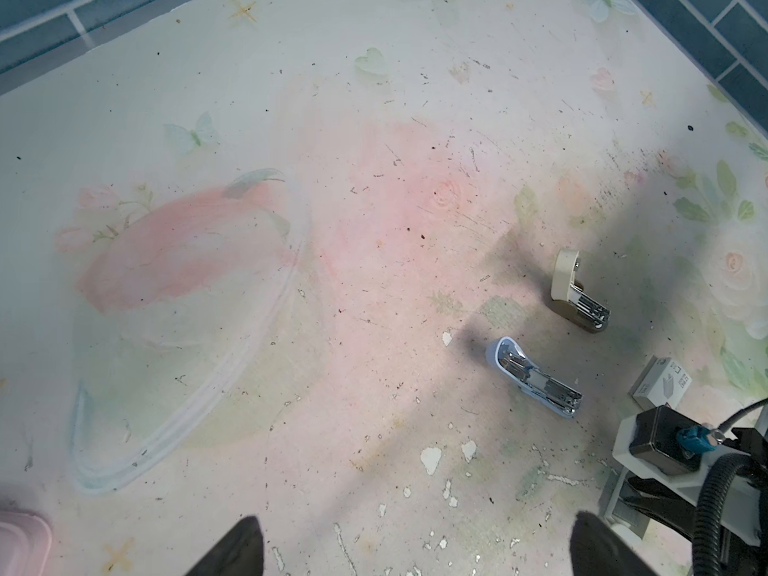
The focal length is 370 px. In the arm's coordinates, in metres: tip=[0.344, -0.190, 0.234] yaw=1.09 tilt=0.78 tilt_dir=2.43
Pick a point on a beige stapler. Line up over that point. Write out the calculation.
Beige stapler: pixel (579, 292)
Going straight down, the gripper lands at: (350, 463)
Error right in the image ~ 0.209 m
Error up in the image ~ 0.142 m
Image right, in the arm's axes = (cos(yaw), sin(yaw)) = (cos(1.09), sin(1.09)) = (0.462, 0.887)
Image up, in the arm's axes = (-sin(yaw), cos(yaw)) = (-0.887, 0.462)
Move = error right * image right + error up * image up = 0.209 * (0.462, 0.887) + 0.142 * (-0.887, 0.462) = (-0.029, 0.251) m
Target = tip + move = (0.344, -0.190) + (-0.029, 0.251) = (0.315, 0.061) m
Length of the move = sqrt((-0.029)**2 + 0.251**2) = 0.253 m
Lined up already (within 0.02 m)? 0.253 >= 0.02, so no
